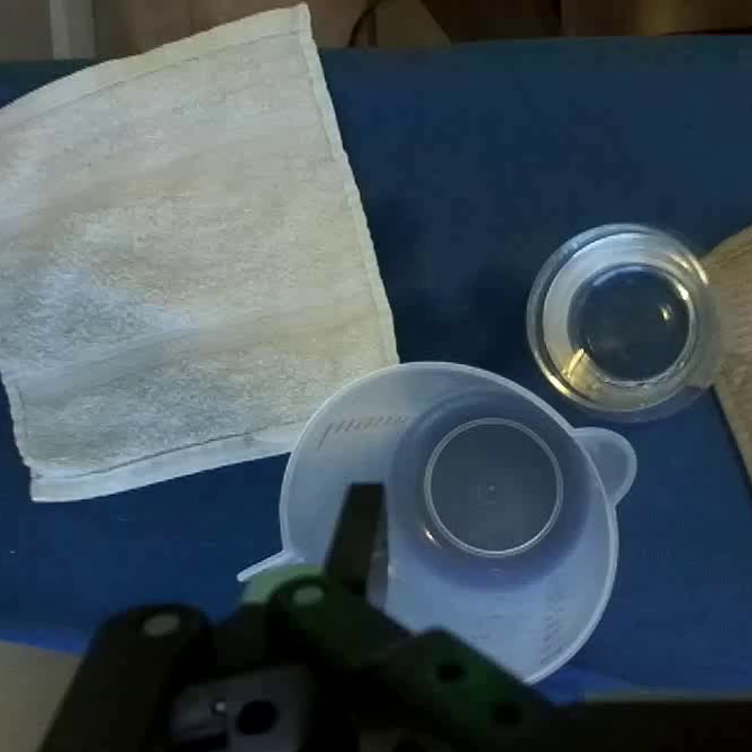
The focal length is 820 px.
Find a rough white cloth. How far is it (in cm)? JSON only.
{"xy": [183, 293], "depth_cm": 45.8}
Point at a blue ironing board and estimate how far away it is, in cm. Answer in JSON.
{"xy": [523, 142], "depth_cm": 41.6}
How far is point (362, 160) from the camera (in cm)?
43.5
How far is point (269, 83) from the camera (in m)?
0.438
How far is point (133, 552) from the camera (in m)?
0.485
